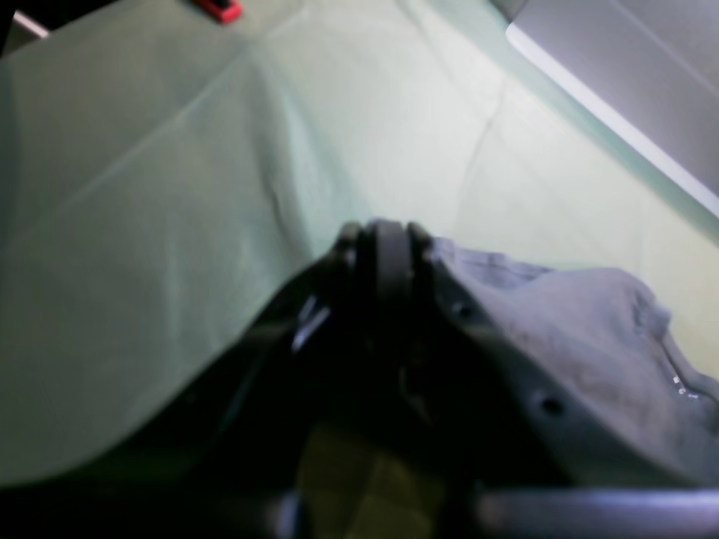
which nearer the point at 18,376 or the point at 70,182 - The point at 18,376.
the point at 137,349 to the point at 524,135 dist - 0.476 m.
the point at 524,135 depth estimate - 0.501 m.
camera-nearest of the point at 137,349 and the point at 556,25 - The point at 137,349.
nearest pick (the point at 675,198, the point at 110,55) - The point at 110,55.
